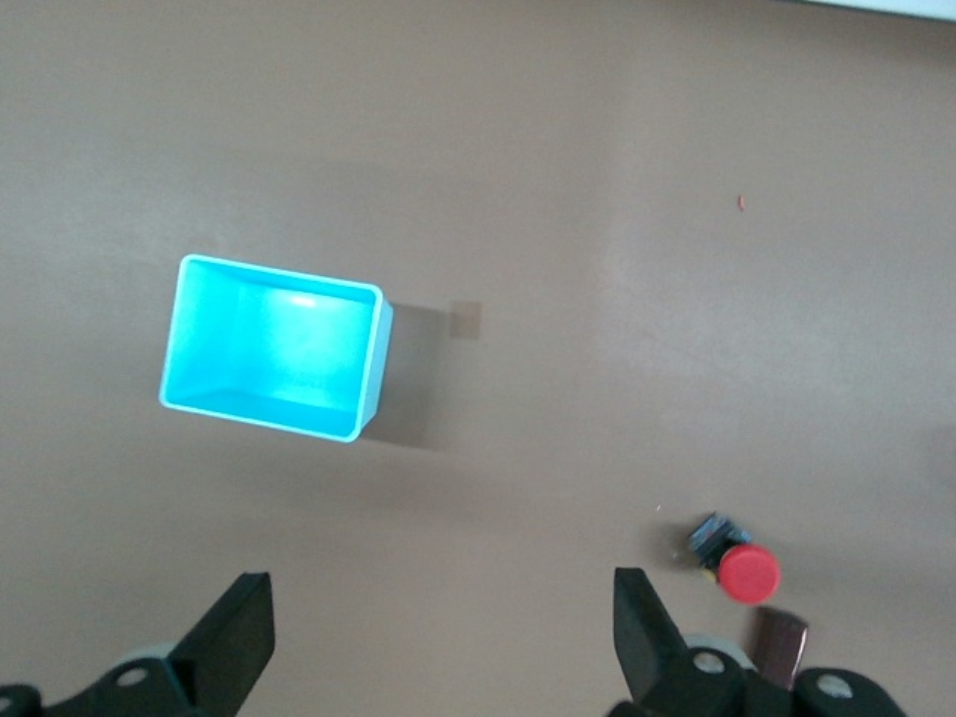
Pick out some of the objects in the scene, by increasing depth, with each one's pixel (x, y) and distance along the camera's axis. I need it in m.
- bottle with red cap: [749, 572], 0.380 m
- blue plastic bin: [278, 348], 0.473 m

